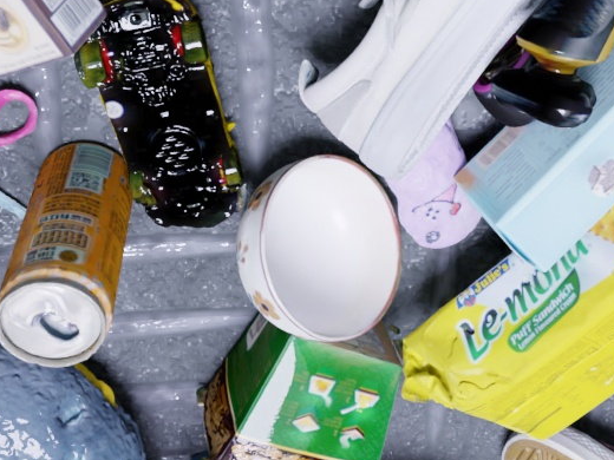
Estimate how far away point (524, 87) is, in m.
0.63
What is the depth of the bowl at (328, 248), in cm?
67.1
